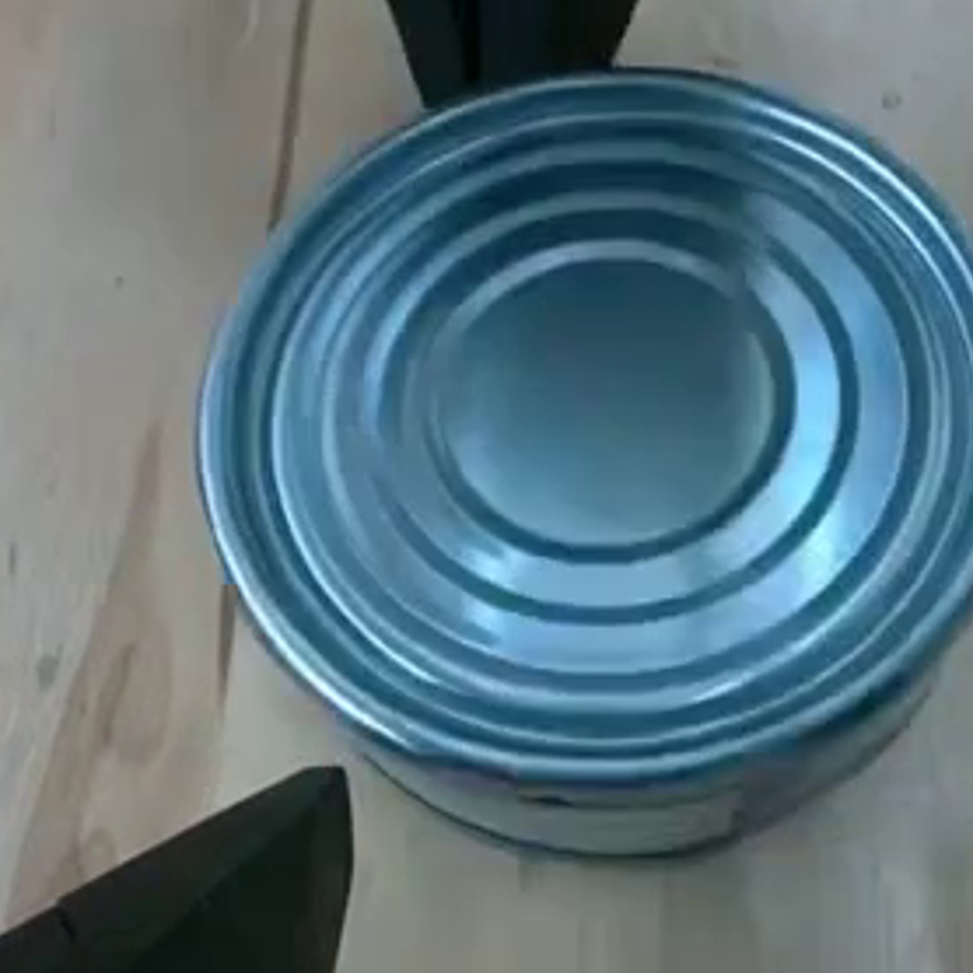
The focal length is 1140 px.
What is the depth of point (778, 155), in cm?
11.3
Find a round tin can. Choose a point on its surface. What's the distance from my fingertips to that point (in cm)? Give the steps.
Where the fingertips would meet: pixel (689, 807), depth: about 11.0 cm
Round tin can: pixel (617, 400), depth: about 10.6 cm
Ahead = object depth - fingertip depth = 10.6 - 11.0 = -0.4 cm
Right of the fingertips: about -0.7 cm
Down from the fingertips: about -3.8 cm
Total distance = sqrt(ahead^2 + right^2 + down^2) = sqrt((-0.4)^2 + (-0.7)^2 + (-3.8)^2) = 3.9 cm
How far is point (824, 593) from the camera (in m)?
0.097
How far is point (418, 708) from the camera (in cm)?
9.6
